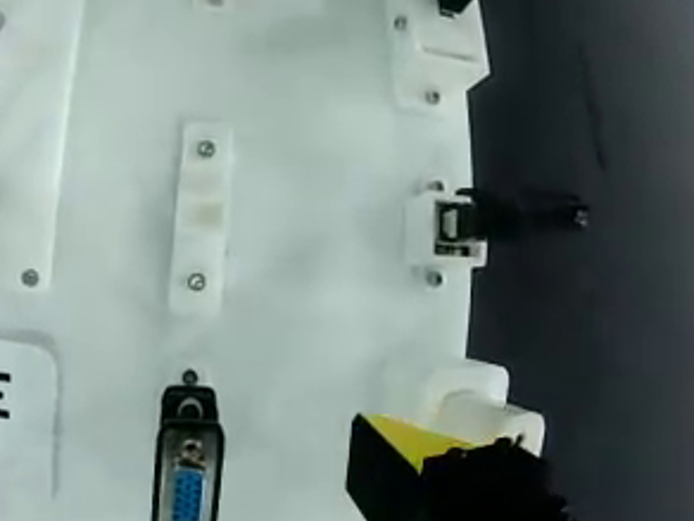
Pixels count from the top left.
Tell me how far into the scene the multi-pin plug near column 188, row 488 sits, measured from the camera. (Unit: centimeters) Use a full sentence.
In camera coordinates, the multi-pin plug near column 188, row 488 has a depth of 10.1 cm.
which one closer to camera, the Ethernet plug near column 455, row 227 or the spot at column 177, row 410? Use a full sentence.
Of the Ethernet plug near column 455, row 227 and the spot at column 177, row 410, the lower depth value goes to the spot at column 177, row 410.
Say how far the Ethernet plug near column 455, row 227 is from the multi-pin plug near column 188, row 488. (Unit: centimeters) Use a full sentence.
From the Ethernet plug near column 455, row 227 to the multi-pin plug near column 188, row 488 it is 10.1 cm.
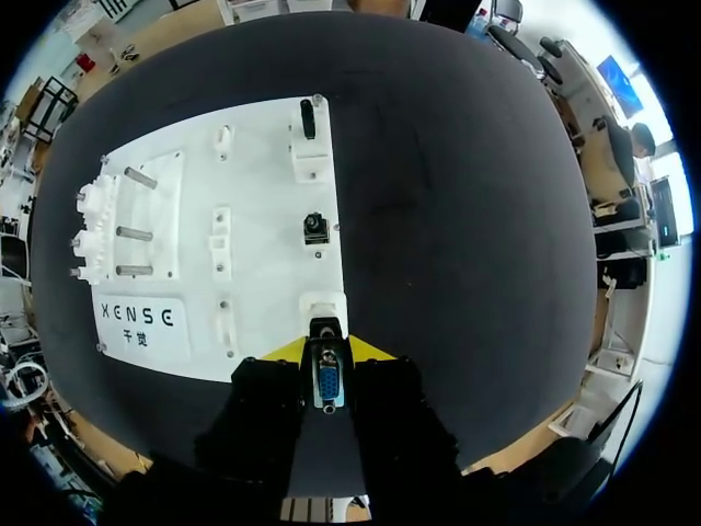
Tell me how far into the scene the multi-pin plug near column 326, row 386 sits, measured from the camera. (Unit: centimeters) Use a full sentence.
In camera coordinates, the multi-pin plug near column 326, row 386 has a depth of 9.2 cm.
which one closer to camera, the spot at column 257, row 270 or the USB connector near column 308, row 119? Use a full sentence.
Of the spot at column 257, row 270 and the USB connector near column 308, row 119, the lower depth value goes to the USB connector near column 308, row 119.
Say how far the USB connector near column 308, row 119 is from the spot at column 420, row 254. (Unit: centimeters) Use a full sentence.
From the USB connector near column 308, row 119 to the spot at column 420, row 254 it is 13.6 cm.
